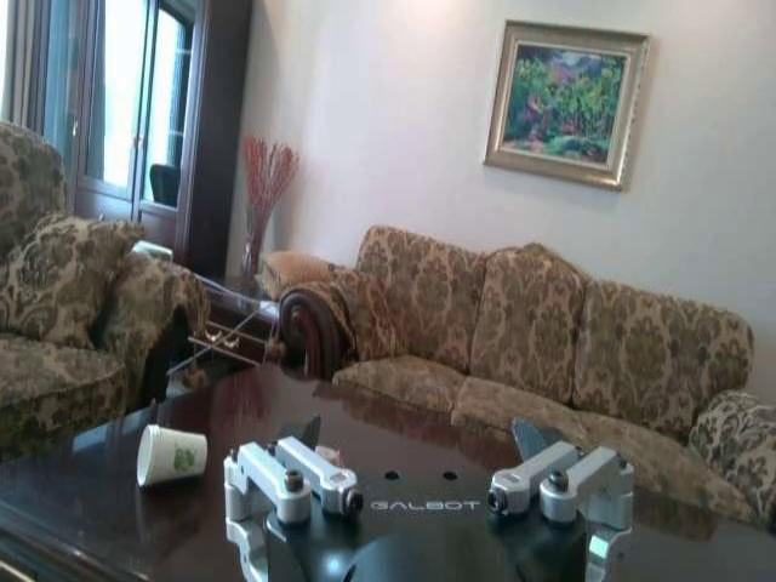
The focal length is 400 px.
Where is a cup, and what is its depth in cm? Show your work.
Position in the image: (170, 454)
Edges: (137, 455), (206, 460)
Apparent span = √((206 - 137)² + (460 - 455)²) = 69 px
True span ≈ 11.1 cm
Depth = focal length × true span / apparent span = 400 × 11.1 / 69 = 64.3 cm
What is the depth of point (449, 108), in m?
2.476
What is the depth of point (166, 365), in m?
1.437
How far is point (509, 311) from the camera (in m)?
2.110
